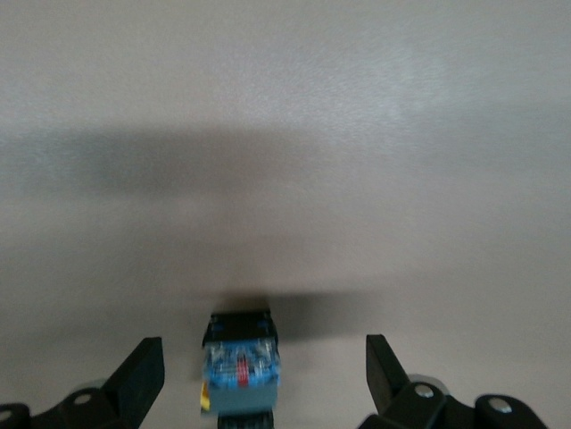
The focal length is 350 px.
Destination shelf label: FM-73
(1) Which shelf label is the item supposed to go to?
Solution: FM-73
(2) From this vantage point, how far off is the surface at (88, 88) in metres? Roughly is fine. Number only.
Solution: 0.15
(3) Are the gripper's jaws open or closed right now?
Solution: Open, with a wide gap
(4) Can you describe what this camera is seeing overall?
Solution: The view shows a mostly bare, pale grey surface with soft shadows falling across it. At the bottom edge, two black gripper fingers sit to the left and right, with a small object that has black, blue and teal parts between them.
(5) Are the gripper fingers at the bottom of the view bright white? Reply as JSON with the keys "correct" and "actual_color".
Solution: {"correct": false, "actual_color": "black"}
